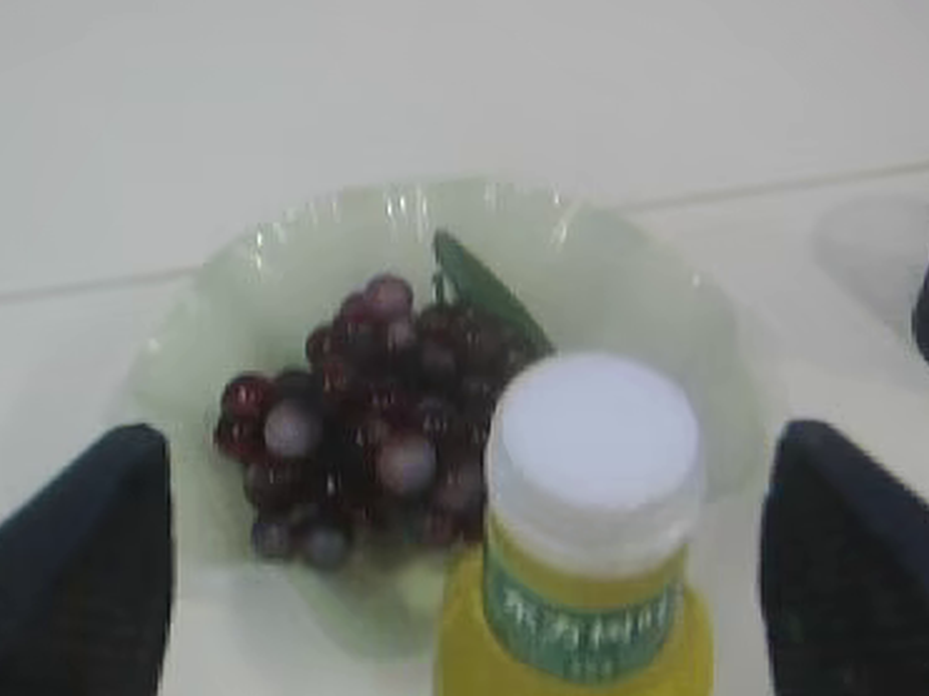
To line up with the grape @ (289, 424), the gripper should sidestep left.
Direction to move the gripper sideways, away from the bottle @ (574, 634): left.
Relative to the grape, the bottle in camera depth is closer.
